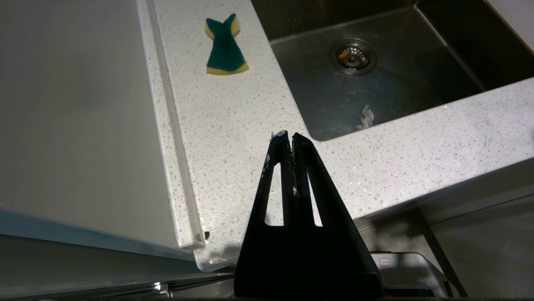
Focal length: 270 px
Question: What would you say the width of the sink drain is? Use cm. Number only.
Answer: 11.2

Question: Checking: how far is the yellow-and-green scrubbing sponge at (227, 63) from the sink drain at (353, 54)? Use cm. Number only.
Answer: 40.3

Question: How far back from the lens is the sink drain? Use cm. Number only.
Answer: 66.2

